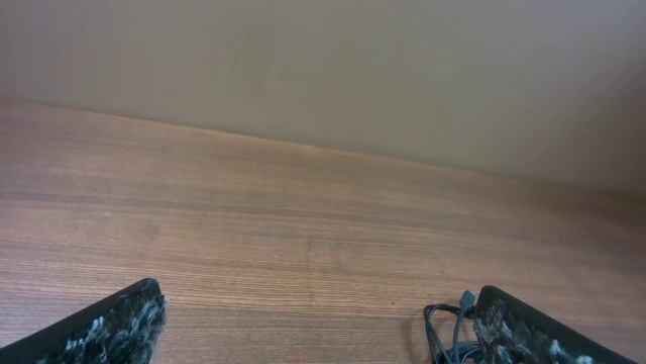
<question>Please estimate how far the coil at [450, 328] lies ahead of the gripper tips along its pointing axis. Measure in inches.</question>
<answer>6.1 in.</answer>
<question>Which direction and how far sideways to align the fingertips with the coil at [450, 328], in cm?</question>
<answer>12.5 cm to the right.</answer>
